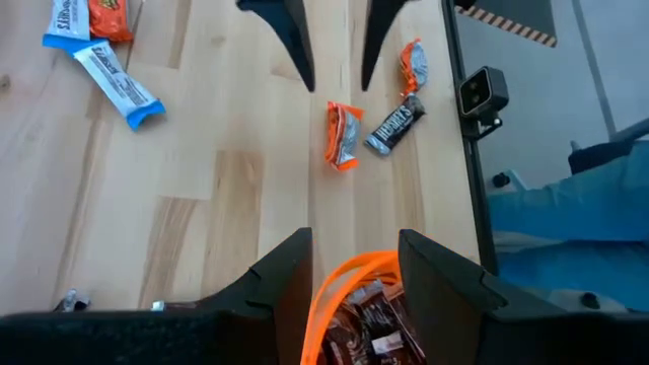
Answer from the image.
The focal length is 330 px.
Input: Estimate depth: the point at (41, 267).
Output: 237 mm
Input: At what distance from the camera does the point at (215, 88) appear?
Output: 320 mm
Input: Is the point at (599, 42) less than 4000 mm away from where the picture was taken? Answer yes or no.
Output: Yes
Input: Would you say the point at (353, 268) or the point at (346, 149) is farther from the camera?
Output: The point at (346, 149)
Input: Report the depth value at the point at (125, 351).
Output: 36 mm
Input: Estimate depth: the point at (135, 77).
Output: 301 mm
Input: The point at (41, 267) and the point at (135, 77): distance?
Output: 174 mm
